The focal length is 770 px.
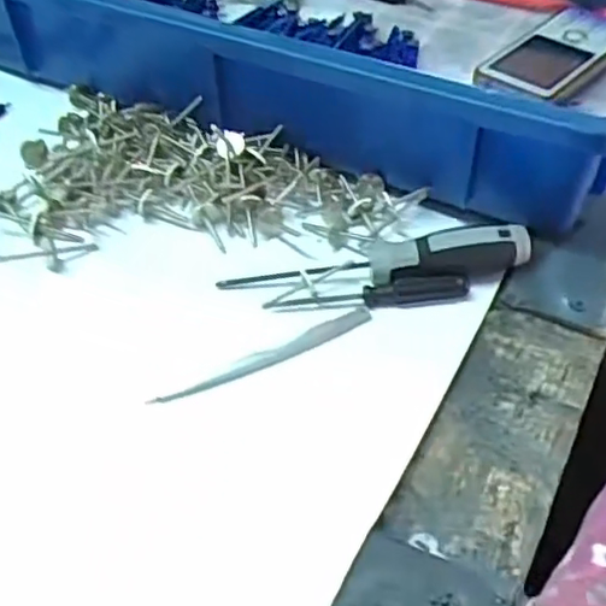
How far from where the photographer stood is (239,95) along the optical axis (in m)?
0.434

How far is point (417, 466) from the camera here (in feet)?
0.975

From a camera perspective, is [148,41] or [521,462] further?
[148,41]

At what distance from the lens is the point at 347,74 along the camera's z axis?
0.371 m

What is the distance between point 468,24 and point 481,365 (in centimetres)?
34.1

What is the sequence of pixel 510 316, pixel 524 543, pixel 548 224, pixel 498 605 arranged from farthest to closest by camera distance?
1. pixel 548 224
2. pixel 510 316
3. pixel 524 543
4. pixel 498 605

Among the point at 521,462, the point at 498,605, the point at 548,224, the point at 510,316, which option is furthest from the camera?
the point at 548,224

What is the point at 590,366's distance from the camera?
1.110 feet

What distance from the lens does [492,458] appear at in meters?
0.301

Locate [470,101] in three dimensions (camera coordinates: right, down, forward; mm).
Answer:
(77, -92, 348)

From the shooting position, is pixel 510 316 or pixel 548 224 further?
pixel 548 224

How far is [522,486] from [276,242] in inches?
6.87

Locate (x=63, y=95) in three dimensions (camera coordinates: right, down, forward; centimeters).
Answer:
(-15.5, -13.4, 49.7)

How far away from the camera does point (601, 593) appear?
0.654 feet

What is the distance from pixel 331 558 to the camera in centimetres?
40.9

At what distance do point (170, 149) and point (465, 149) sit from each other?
0.537ft

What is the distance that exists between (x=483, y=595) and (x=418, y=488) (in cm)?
5.0

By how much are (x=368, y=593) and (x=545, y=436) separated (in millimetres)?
107

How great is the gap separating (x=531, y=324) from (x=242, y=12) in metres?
0.377

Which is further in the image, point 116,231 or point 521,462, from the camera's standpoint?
point 116,231

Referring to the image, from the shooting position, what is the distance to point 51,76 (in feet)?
1.696

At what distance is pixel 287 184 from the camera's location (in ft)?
1.358

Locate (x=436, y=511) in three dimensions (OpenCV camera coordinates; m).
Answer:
(0.050, 0.077, 0.284)
